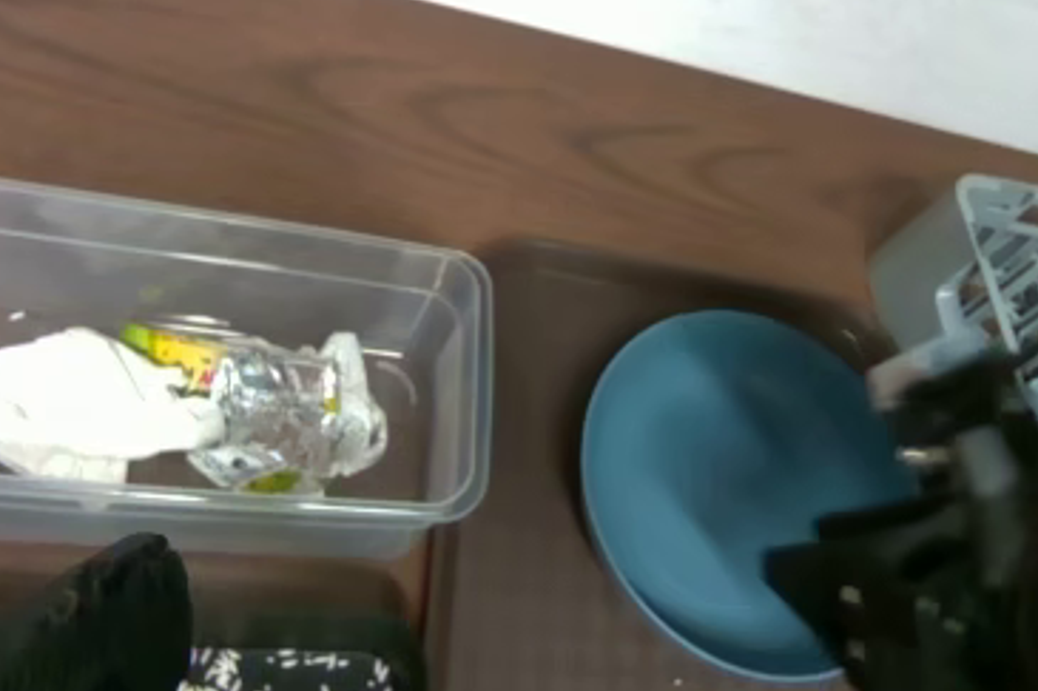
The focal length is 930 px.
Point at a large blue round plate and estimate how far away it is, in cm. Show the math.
Location: (740, 447)
Edges: (672, 634), (799, 333)
Size in pixels = √((799 - 672)² + (634 - 333)²) = 327 px
Physical size ≈ 18.9 cm
Distance = focal length · physical size / size in pixels = 930 · 18.9 / 327 = 53.8 cm
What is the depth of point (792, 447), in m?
0.563
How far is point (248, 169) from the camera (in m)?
0.549
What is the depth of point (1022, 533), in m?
0.302
